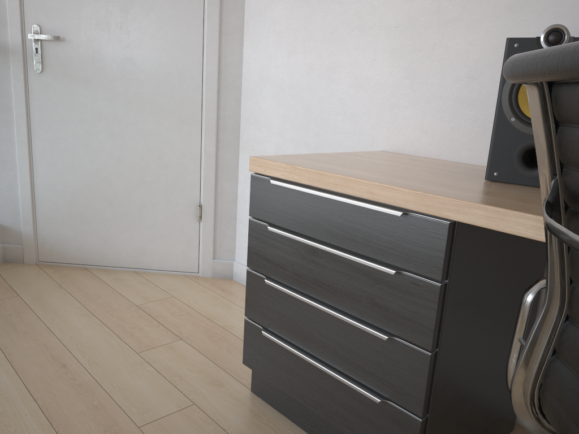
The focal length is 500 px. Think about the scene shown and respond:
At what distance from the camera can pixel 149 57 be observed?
91.0 inches

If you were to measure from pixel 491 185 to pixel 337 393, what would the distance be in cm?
62

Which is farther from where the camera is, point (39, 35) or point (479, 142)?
point (39, 35)

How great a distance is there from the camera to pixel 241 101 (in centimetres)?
234

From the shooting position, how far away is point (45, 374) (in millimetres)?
1612

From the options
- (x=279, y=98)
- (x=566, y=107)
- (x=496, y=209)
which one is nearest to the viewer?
(x=566, y=107)

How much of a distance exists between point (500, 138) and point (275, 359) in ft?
2.71

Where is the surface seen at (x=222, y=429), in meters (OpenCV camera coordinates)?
(-0.19, 0.59, 1.40)

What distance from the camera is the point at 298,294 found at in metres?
1.29

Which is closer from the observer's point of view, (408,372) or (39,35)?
(408,372)

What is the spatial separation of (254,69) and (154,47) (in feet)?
1.57

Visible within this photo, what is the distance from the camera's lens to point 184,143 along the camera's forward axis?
2.40 metres

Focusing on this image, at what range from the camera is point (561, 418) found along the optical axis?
71 centimetres

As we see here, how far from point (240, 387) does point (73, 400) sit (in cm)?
50

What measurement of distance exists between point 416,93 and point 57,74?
1.68m

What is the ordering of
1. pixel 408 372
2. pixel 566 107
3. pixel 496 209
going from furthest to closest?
pixel 408 372 → pixel 496 209 → pixel 566 107

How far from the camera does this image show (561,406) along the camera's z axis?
712 millimetres

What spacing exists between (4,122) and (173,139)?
82cm

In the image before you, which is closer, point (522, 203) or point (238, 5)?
point (522, 203)

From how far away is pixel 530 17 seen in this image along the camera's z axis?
1370mm

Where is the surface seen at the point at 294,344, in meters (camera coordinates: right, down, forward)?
(0.01, 0.34, 1.34)

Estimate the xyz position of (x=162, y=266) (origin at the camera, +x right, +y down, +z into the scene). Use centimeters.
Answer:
(-65, 25, 255)

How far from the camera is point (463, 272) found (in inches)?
40.8
